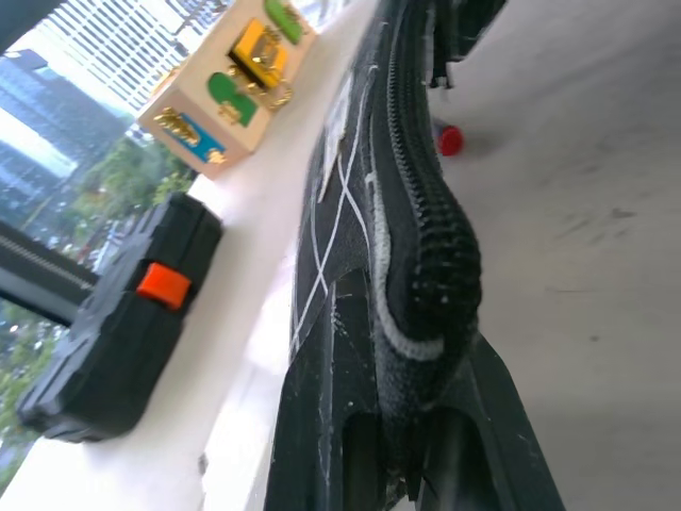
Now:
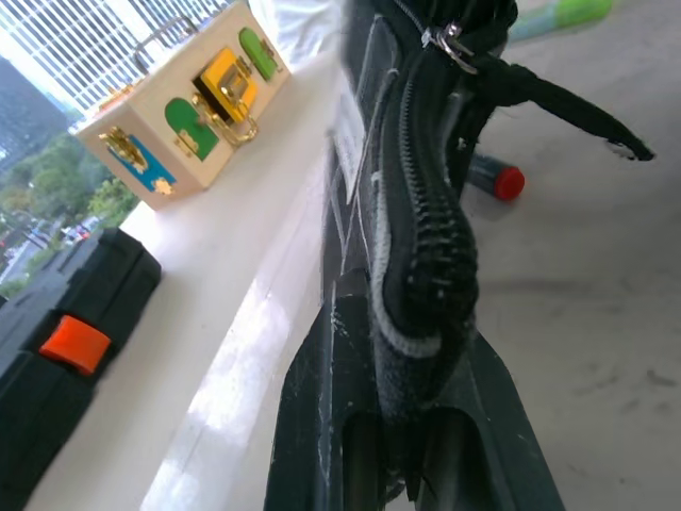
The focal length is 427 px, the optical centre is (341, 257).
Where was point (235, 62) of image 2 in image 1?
[263, 31]
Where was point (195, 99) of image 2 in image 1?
[232, 71]
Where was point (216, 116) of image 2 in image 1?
[253, 84]
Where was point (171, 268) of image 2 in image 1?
[230, 223]
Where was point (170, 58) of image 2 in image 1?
[205, 36]
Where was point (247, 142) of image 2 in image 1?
[283, 104]
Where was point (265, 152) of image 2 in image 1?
[300, 109]
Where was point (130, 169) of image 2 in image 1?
[185, 145]
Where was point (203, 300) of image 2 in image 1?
[261, 238]
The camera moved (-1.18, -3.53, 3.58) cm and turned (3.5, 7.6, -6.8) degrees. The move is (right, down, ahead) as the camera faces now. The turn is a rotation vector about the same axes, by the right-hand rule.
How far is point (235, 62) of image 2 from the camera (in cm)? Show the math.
Match in image 1: (263, 31)
Lens distortion: small
With the camera's turn undone = (263, 31) rotated by (-3.5, -7.6, 6.8) degrees = (232, 47)
Parallax in y = 47 - 62 = -15 px
Pixels from centre = 47 - 257 = -210 px
Depth = (focal length · move down - pixels from centre · move ahead) / parallax = (427 · (-3.53) - (-210) · 3.58) / (-15) = (-1507.31 - (-751.8)) / (-15) = -755.51 / (-15) = 50.4 cm
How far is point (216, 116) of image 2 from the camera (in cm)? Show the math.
Match in image 1: (253, 84)
Lens distortion: small
With the camera's turn undone = (253, 84) rotated by (-3.5, -7.6, 6.8) degrees = (215, 96)
Parallax in y = 96 - 116 = -20 px
Pixels from centre = 96 - 257 = -161 px
Depth = (focal length · move down - pixels from centre · move ahead) / parallax = (427 · (-3.53) - (-161) · 3.58) / (-20) = (-1507.31 - (-576.38)) / (-20) = -930.93 / (-20) = 46.5 cm
